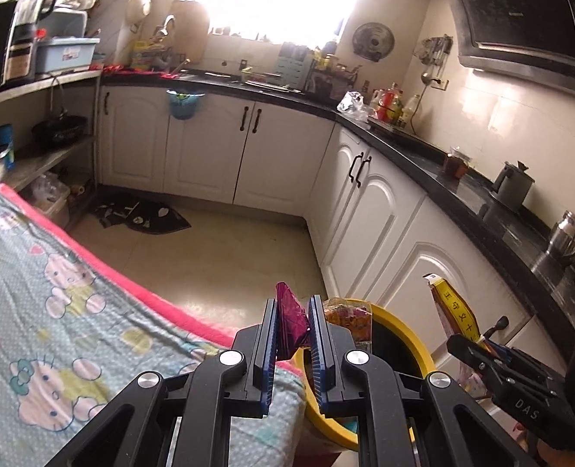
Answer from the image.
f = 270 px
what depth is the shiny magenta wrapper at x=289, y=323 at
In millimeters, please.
It's roughly 109 mm from the lens.
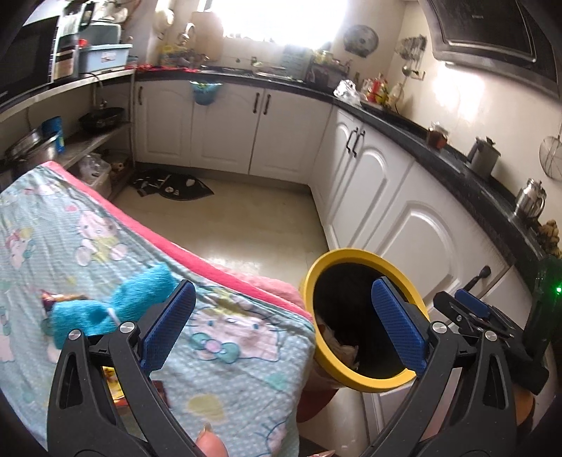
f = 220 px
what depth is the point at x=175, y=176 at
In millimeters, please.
It's roughly 1333 mm from the lens.
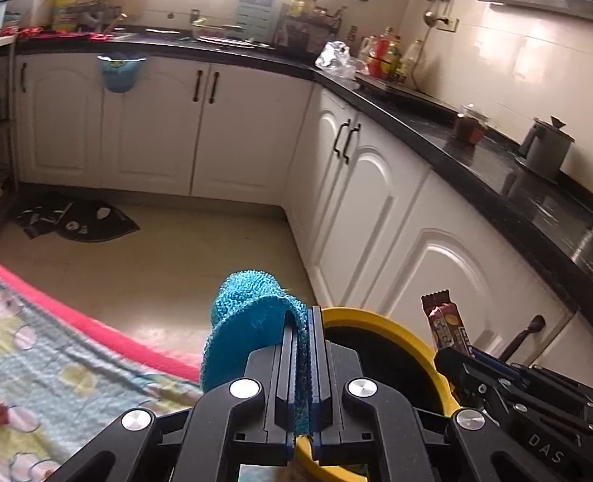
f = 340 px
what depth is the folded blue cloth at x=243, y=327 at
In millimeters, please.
It's roughly 109 mm from the lens.
